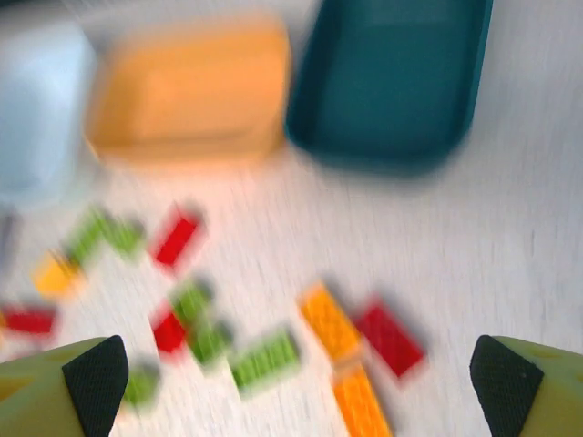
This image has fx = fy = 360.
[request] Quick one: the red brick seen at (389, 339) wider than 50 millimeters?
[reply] No
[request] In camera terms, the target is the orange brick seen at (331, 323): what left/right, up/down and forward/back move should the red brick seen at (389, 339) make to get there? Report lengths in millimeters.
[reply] Left by 46 millimeters, then up by 8 millimeters, then forward by 19 millimeters
